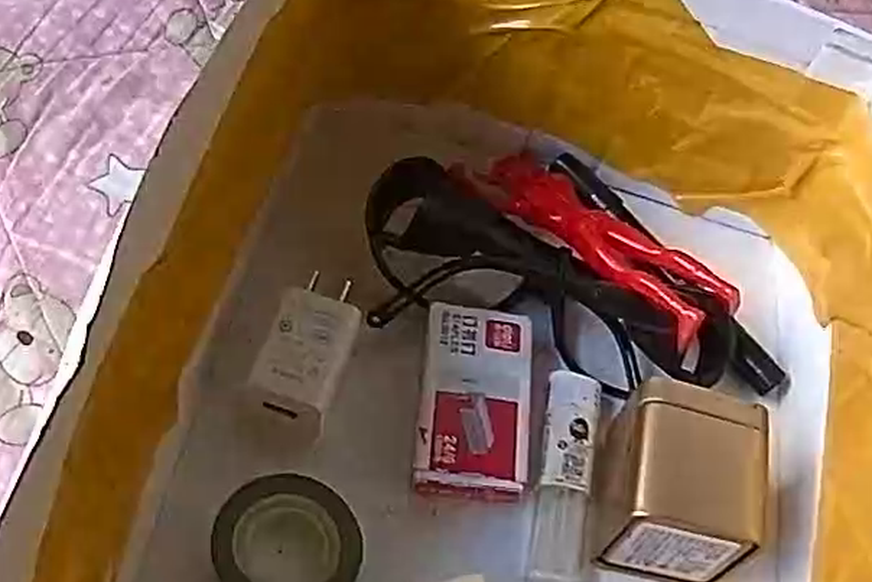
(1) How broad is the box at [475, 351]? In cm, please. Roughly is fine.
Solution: About 4 centimetres
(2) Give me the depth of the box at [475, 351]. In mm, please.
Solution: About 316 millimetres
